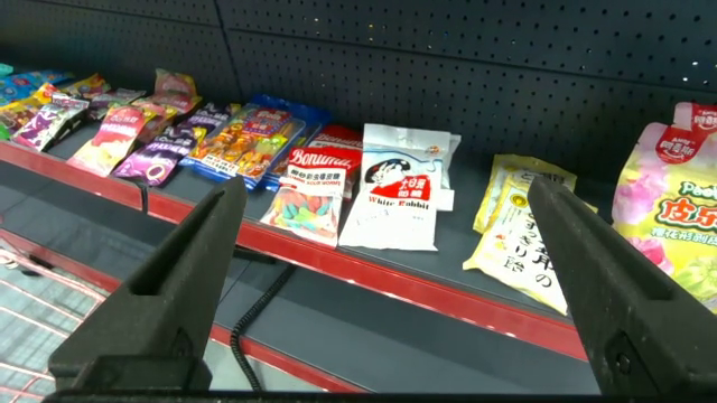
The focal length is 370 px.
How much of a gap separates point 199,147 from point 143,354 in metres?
0.657

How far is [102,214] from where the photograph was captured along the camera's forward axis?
44.98 inches

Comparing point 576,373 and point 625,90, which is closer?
point 625,90

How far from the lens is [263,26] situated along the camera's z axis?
2.200 ft

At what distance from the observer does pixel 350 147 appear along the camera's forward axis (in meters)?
0.649

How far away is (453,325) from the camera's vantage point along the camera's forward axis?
0.856 m

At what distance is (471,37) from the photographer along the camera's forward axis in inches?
21.66

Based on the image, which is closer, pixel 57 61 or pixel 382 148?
pixel 382 148

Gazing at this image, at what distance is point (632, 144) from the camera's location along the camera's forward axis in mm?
567

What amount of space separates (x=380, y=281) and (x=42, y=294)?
3.656ft

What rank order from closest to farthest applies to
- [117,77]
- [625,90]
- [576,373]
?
[625,90], [576,373], [117,77]

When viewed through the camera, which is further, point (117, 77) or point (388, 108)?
point (117, 77)

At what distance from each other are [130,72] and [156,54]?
134 mm

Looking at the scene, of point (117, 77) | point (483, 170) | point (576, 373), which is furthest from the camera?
point (117, 77)

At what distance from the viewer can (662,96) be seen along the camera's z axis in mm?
508

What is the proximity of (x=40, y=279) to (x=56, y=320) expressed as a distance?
0.525 feet

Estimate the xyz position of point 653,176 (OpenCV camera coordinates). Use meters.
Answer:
(0.323, -0.028, 0.401)

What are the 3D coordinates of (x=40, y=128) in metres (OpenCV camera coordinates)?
(-0.640, -0.149, 0.743)

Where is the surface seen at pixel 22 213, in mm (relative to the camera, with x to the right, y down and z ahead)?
(-1057, 36, 1163)

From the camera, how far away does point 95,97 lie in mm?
862

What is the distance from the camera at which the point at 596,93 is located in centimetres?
53.8

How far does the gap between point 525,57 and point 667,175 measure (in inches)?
9.79

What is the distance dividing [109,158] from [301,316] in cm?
52.7
